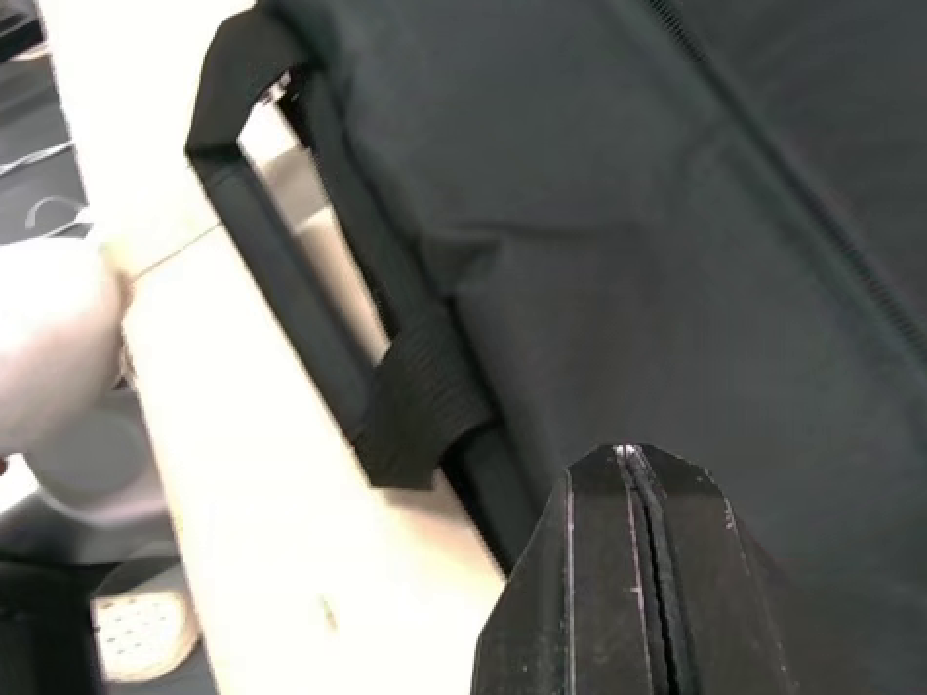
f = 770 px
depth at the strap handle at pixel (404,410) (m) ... 0.20
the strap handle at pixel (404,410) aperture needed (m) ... 0.04
